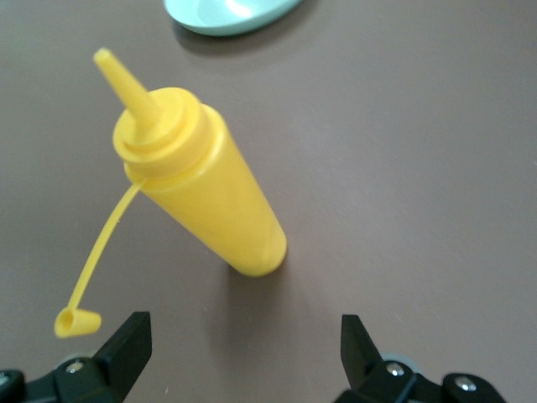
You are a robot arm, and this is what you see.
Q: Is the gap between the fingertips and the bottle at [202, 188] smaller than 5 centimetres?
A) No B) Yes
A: A) No
